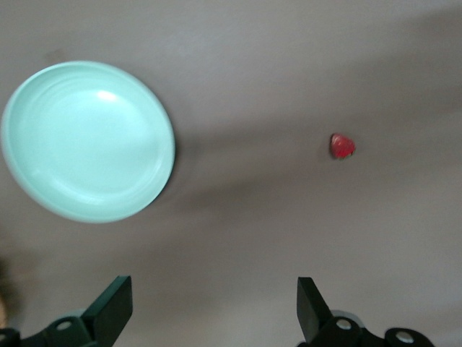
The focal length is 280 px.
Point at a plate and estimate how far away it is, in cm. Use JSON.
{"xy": [89, 139], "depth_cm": 36.1}
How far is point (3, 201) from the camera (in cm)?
37.7
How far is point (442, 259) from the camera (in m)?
0.47
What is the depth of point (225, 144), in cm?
38.4
